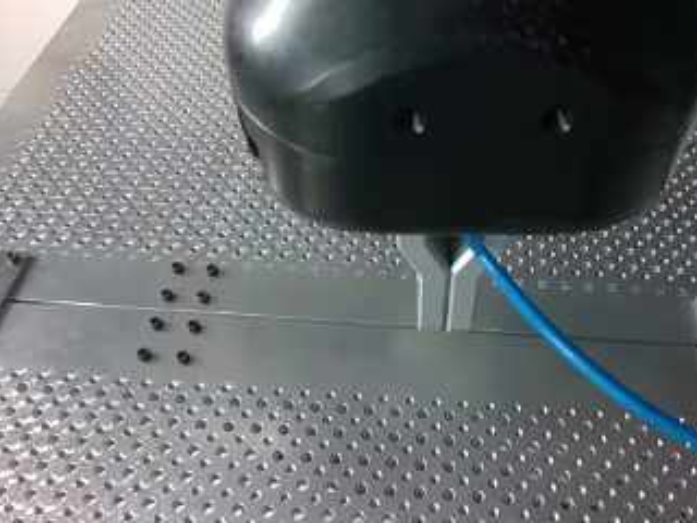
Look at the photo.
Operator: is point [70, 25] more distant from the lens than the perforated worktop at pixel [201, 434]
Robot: yes
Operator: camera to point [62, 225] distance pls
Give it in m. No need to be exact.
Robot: It's about 0.63 m away.
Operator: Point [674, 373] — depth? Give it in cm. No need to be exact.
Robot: Roughly 50 cm.
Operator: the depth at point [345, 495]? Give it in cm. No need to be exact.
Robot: 44 cm.
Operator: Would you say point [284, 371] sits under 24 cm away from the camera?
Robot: no
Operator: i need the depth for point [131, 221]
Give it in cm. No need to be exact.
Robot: 63 cm from the camera.
